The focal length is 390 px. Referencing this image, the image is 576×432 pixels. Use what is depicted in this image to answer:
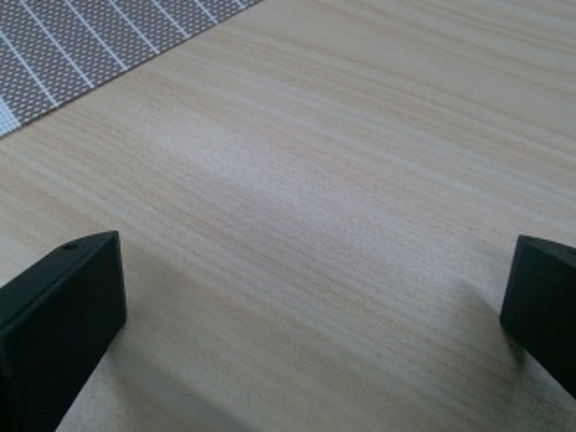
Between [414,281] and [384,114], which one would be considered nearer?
[414,281]

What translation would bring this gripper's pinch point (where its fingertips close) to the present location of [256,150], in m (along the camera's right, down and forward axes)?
(-0.014, -0.026, 0.005)

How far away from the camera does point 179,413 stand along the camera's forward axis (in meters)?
0.085

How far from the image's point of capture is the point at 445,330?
0.315 feet

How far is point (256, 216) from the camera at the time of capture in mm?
108

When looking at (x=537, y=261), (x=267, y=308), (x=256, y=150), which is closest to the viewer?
(x=537, y=261)

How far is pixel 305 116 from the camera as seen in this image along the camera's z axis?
0.410ft

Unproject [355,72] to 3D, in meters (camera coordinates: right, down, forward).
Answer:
(0.023, -0.049, 0.135)

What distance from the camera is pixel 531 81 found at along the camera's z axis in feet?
0.444

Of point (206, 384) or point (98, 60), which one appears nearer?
point (206, 384)

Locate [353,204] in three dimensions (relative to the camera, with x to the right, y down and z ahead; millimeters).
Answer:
(18, -3, 111)

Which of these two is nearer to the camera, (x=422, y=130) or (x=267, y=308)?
(x=267, y=308)

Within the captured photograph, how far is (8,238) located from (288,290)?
7.7cm

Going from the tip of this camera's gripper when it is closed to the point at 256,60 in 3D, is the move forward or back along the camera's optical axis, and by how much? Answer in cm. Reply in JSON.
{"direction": "forward", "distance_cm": 2.3}

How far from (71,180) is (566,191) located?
143mm

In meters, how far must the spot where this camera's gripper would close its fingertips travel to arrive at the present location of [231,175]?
0.028

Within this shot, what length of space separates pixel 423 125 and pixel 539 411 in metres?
0.082

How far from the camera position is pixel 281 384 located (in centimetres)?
8.9

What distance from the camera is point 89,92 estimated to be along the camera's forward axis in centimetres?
12.7

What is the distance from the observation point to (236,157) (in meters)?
0.117

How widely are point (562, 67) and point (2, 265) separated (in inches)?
7.34

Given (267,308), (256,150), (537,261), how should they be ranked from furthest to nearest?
(256,150), (267,308), (537,261)

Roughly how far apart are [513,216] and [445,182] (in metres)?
0.020

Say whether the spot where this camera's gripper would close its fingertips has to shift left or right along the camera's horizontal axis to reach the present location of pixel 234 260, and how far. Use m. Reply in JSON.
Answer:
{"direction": "left", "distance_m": 0.018}

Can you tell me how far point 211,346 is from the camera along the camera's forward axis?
0.302 feet

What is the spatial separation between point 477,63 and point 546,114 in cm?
2.8

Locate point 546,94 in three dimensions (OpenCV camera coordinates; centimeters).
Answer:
(8.6, -4.1, 13.3)
